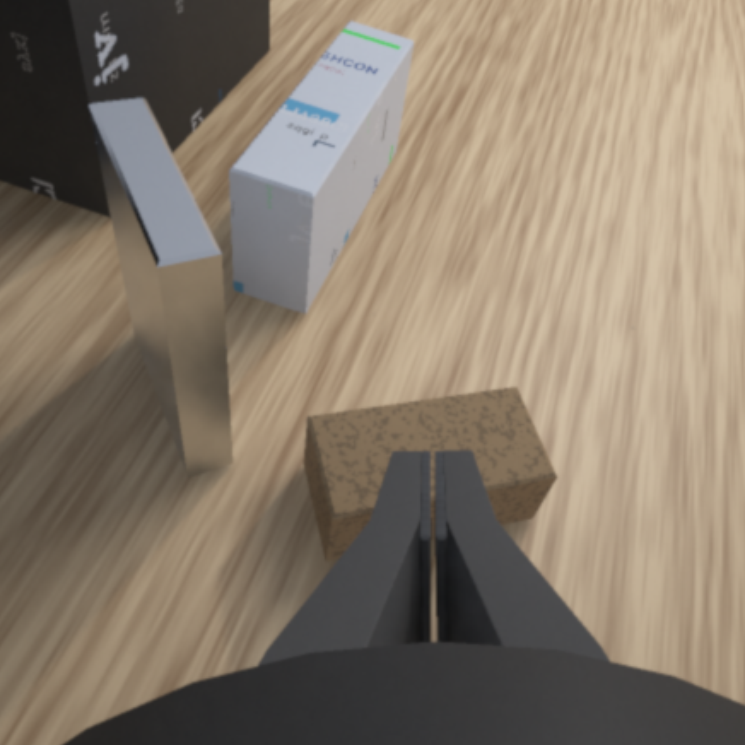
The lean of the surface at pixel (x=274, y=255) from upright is 0°.
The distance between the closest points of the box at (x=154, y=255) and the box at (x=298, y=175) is 0.021 m.
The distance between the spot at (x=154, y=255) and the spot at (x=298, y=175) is 0.073 m.
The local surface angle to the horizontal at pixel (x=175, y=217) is 0°.
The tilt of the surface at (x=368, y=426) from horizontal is 0°.
